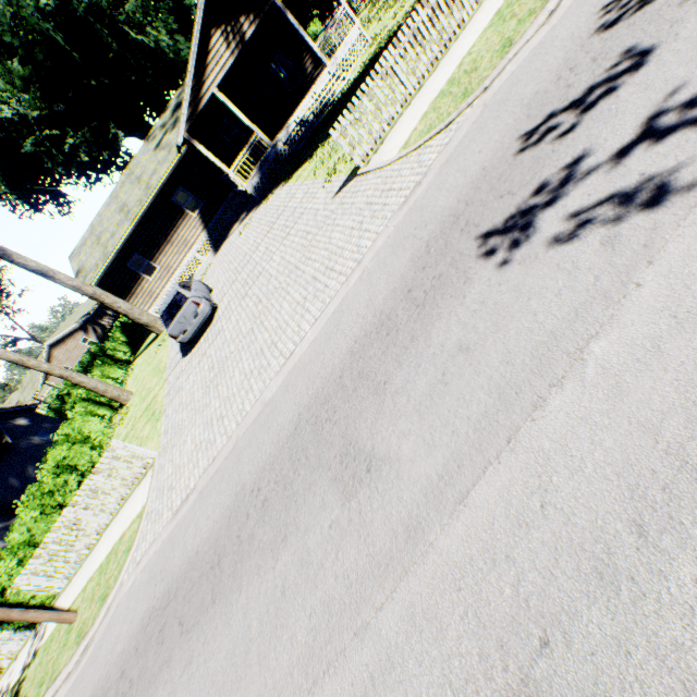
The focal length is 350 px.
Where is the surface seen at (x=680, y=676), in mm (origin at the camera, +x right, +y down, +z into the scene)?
(1812, 1794, 1904)

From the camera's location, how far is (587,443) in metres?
2.73

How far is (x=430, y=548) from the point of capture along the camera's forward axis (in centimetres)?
322

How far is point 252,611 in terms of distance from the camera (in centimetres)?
445

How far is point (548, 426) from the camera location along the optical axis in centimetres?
300

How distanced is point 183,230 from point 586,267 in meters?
24.0

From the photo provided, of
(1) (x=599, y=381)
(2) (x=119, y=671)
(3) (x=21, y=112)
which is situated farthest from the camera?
(3) (x=21, y=112)

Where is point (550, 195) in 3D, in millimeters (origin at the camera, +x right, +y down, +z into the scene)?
(2461, -1864, 4246)

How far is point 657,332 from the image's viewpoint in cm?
276

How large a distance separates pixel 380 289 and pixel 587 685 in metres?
5.00

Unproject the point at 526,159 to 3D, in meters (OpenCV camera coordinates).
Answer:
(2.50, -2.65, 4.89)

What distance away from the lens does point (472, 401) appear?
3.65 meters

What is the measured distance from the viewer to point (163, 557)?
6.92m

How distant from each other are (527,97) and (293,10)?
74.5 meters

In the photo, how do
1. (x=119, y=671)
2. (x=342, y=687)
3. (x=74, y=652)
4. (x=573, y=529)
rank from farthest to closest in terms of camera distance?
1. (x=74, y=652)
2. (x=119, y=671)
3. (x=342, y=687)
4. (x=573, y=529)

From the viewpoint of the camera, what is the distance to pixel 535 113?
17.2ft

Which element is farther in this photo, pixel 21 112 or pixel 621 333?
pixel 21 112

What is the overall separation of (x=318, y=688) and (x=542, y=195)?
19.4ft

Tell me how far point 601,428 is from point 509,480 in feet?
2.75

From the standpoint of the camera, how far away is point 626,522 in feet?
7.72

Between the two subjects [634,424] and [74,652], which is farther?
[74,652]

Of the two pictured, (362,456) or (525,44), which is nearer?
(362,456)

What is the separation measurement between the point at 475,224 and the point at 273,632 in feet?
19.1
